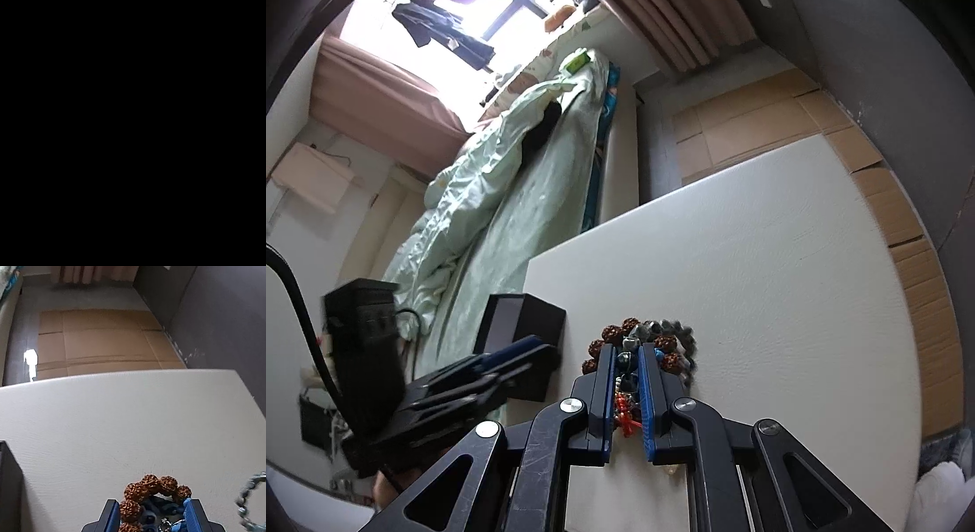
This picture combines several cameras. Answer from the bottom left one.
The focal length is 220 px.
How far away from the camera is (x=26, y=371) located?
814 millimetres

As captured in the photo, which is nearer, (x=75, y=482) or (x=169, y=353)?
(x=75, y=482)

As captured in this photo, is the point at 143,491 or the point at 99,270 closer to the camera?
the point at 143,491

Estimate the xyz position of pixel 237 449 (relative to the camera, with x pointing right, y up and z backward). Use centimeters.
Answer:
(12.8, -5.8, -23.6)

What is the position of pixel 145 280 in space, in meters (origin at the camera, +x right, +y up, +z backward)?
(0.065, 0.845, -1.358)

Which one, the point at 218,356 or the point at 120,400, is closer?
the point at 120,400

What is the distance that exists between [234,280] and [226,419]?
71.1cm

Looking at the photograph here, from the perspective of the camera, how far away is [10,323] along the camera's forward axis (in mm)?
802

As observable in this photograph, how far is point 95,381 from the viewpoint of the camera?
0.253 metres

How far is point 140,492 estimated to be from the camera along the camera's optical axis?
0.505ft

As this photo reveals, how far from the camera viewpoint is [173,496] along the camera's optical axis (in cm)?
17.2

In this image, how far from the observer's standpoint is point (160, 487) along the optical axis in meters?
0.170

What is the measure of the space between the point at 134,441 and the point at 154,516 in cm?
7.9

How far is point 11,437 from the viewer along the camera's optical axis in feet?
0.609

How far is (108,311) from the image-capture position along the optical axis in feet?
4.015

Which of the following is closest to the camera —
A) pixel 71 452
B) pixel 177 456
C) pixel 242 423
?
pixel 71 452

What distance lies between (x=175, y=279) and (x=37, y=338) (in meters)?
0.763

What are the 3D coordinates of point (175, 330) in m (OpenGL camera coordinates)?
(0.218, 0.372, -1.100)

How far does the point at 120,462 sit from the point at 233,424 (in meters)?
0.160

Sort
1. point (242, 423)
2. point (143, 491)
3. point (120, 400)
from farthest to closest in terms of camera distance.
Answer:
1. point (242, 423)
2. point (120, 400)
3. point (143, 491)

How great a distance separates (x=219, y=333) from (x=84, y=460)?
805 millimetres

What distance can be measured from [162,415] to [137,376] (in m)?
0.063

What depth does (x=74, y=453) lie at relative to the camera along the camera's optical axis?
192mm
